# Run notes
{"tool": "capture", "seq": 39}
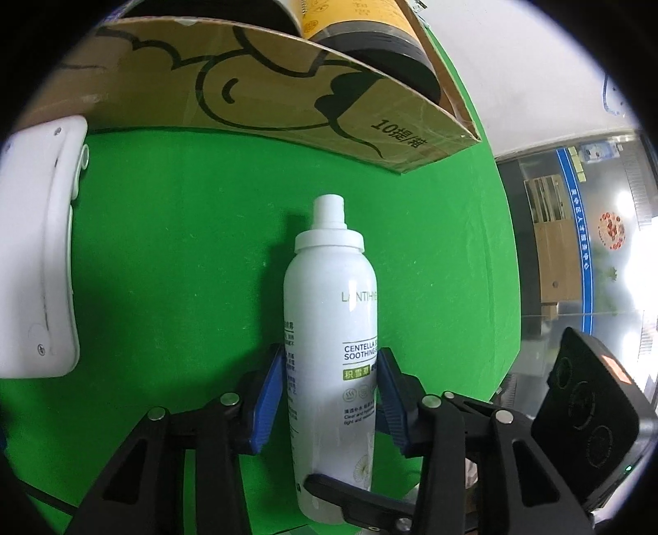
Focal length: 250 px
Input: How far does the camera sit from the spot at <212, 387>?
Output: Roughly 103 mm.
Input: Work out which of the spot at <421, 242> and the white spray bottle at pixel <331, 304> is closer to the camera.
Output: The white spray bottle at pixel <331, 304>, I think.
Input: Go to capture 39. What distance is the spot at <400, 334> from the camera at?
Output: The spot at <400, 334> sits about 186 mm away.
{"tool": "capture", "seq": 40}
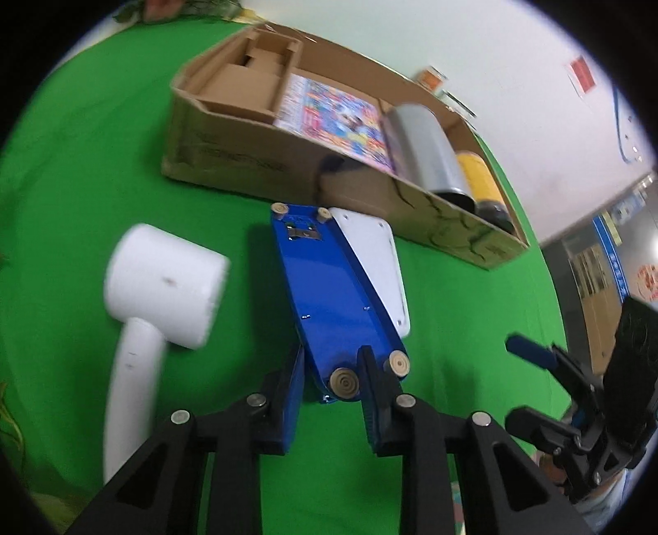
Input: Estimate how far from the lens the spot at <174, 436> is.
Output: About 52 mm.
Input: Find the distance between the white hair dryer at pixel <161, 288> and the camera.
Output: 96 mm from the camera.
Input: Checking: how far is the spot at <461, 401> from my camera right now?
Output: Its depth is about 204 mm.
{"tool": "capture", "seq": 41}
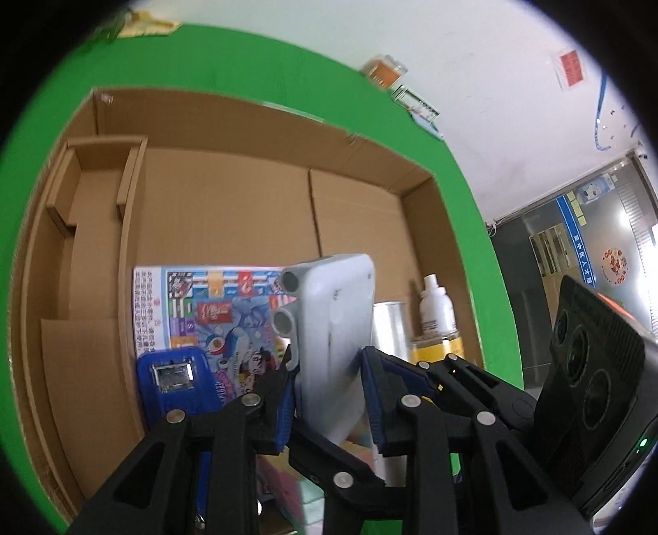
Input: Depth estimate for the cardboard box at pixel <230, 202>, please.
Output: It's 229 mm away.
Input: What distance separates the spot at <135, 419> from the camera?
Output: That's 93 mm.
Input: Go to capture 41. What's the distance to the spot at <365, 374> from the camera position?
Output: About 107 mm.
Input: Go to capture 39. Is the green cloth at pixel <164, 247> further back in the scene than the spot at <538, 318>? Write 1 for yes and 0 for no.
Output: 0
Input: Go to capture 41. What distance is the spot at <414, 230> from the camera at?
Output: Depth: 376 mm.
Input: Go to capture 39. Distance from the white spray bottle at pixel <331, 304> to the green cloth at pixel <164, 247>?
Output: Best guess: 78 mm.
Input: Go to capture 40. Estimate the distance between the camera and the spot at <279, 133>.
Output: About 137 mm from the camera.
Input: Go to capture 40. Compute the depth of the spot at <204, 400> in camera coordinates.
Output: 117 mm from the camera.
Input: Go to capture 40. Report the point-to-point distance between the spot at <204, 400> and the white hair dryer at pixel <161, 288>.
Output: The distance is about 66 mm.
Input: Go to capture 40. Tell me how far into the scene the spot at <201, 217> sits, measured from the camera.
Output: 155 mm from the camera.
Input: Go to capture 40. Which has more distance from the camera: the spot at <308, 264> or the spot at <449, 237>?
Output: The spot at <449, 237> lies farther out.
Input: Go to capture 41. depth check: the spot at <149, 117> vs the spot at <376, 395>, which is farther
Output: The spot at <149, 117> is further away.
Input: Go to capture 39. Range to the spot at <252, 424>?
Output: Estimated at 65 mm.
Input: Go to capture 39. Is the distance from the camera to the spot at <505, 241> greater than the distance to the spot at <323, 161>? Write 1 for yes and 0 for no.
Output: 1
